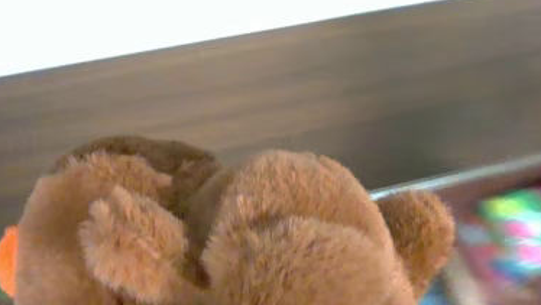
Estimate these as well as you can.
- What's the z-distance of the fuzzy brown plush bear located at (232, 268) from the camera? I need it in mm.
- Roughly 78 mm.
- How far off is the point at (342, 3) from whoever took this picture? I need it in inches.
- Depth: 21.7 in.
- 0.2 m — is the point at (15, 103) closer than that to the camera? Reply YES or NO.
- NO
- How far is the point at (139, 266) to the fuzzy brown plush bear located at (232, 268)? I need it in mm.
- The distance is about 17 mm.
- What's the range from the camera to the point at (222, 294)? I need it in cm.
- Around 7.8 cm.
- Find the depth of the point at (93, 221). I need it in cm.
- It's 9.0 cm away.
